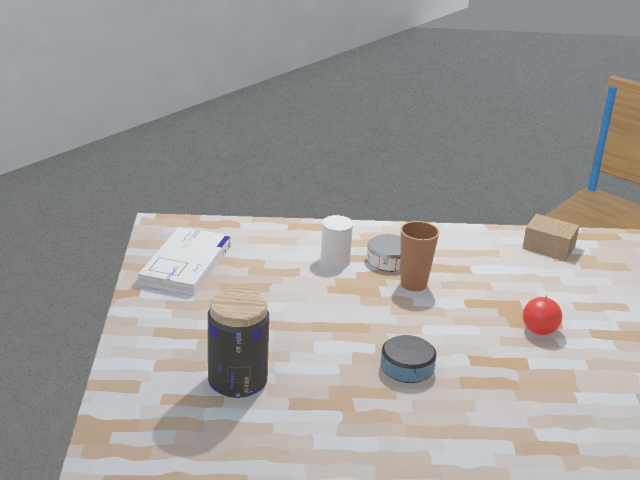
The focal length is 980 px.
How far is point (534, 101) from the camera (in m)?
5.169
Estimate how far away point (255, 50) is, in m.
5.100
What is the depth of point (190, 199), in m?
4.008
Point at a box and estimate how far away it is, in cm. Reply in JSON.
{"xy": [184, 261], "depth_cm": 172.0}
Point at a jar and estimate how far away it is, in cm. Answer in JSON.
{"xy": [238, 342], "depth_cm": 138.2}
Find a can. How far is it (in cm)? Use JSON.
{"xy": [384, 252], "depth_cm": 176.0}
